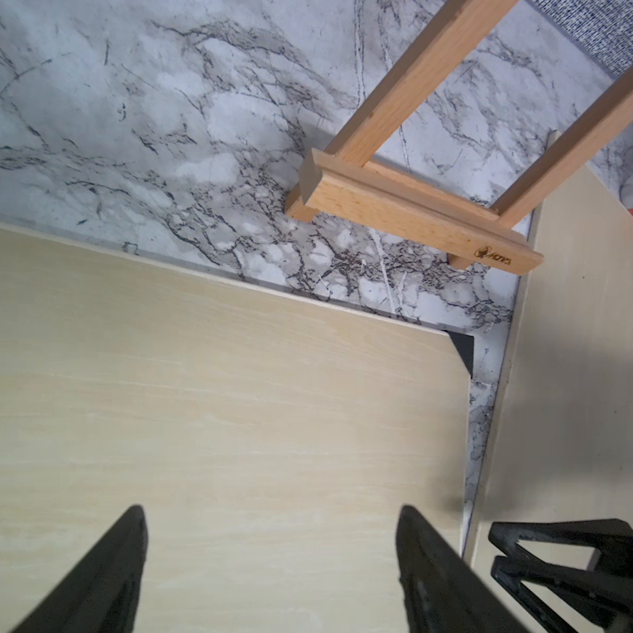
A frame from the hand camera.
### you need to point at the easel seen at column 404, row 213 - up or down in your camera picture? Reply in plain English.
Seen from the hand camera, aiming at the easel seen at column 404, row 213 calls for a shift up.

